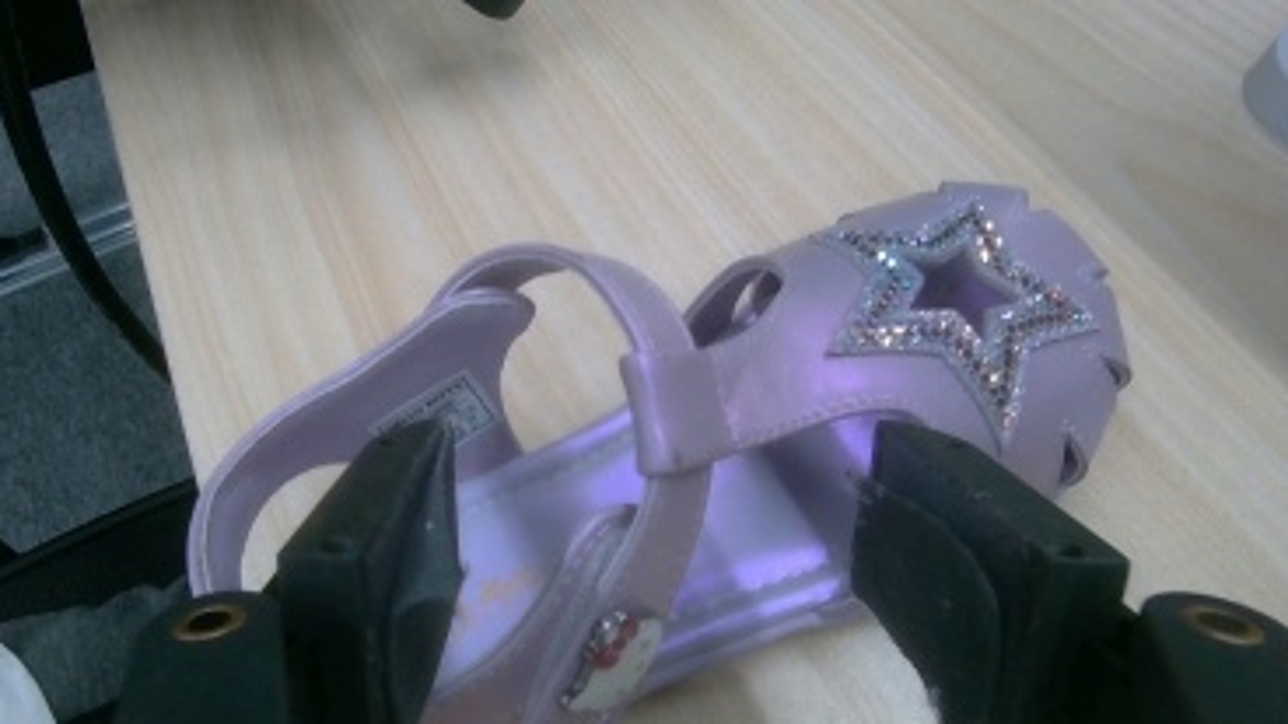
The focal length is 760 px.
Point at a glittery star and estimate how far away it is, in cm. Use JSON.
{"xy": [960, 306], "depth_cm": 13.1}
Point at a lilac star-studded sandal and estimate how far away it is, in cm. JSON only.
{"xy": [656, 533], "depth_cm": 9.7}
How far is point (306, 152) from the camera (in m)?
0.220
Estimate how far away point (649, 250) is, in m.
0.194
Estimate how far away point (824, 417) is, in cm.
11.1
